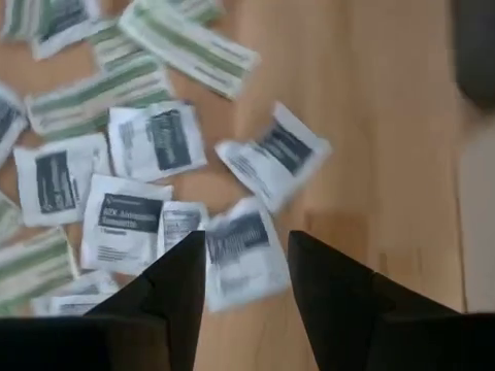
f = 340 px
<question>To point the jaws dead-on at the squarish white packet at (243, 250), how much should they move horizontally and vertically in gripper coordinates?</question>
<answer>0.1 in to the right, 1.8 in down</answer>
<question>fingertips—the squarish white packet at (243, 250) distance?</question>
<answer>approx. 3.4 in</answer>
